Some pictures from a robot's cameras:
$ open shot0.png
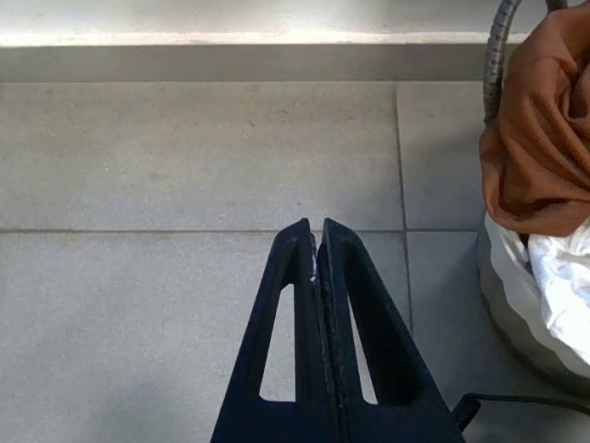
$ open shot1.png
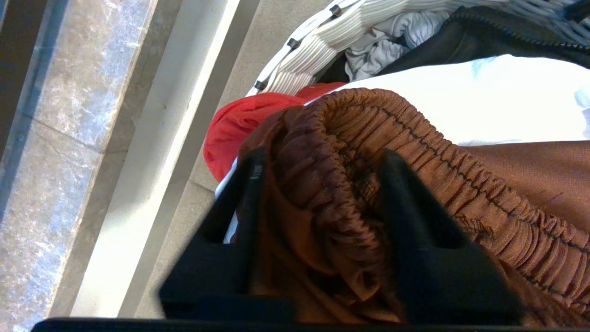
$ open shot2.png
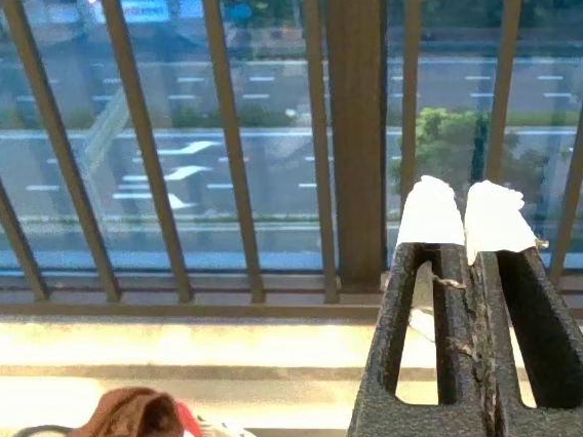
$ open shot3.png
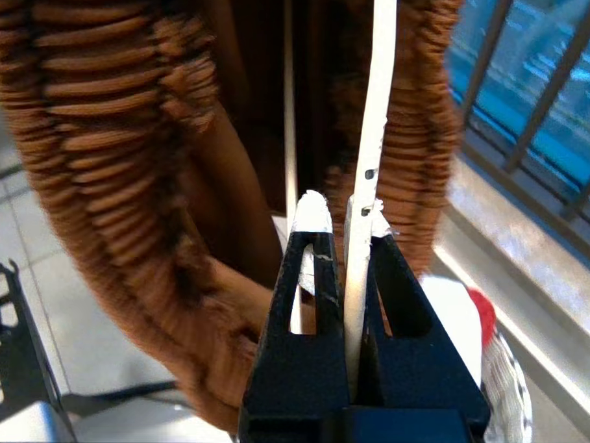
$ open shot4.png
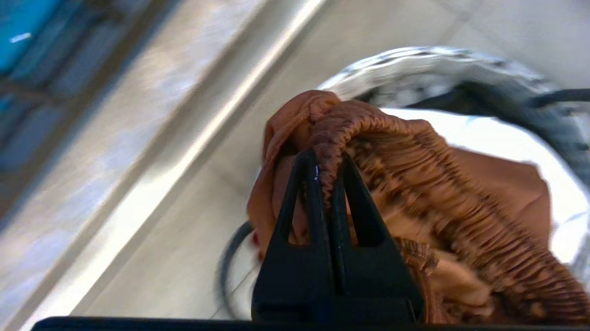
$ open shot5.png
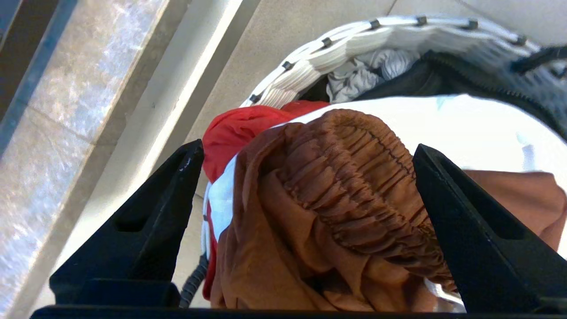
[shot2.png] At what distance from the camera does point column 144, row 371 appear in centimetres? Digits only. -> 119.6
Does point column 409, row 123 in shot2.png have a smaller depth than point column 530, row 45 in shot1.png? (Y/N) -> N.
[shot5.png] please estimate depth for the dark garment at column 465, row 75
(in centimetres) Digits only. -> 28.0
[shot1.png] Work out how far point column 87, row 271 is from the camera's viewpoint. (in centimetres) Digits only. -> 39.8
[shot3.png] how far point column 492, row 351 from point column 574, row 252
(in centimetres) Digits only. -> 25.5
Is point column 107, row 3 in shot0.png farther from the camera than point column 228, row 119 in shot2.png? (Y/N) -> N.
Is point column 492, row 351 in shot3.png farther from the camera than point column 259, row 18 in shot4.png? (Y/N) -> Y.
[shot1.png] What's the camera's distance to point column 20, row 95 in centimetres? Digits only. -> 31.1
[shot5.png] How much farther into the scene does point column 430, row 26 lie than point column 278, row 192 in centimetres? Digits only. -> 10.6
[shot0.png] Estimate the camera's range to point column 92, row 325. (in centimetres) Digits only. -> 68.4
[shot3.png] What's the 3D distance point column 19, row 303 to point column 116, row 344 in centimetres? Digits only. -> 48.6
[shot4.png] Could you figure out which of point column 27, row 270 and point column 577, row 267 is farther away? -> point column 27, row 270
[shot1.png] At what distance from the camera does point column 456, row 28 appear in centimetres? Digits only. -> 25.8
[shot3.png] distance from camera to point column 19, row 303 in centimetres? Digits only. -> 53.4
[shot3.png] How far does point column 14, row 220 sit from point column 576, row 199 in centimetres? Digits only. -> 135.3
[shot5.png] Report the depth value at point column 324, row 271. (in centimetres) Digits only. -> 15.2
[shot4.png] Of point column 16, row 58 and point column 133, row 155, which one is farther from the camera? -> point column 133, row 155
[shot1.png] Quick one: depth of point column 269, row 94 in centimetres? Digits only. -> 24.5
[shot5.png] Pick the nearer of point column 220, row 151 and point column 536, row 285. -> point column 536, row 285
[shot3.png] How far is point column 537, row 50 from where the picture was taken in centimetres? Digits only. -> 62.9
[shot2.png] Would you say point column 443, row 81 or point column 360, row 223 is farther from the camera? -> point column 360, row 223
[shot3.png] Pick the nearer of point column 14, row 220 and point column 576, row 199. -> point column 576, row 199
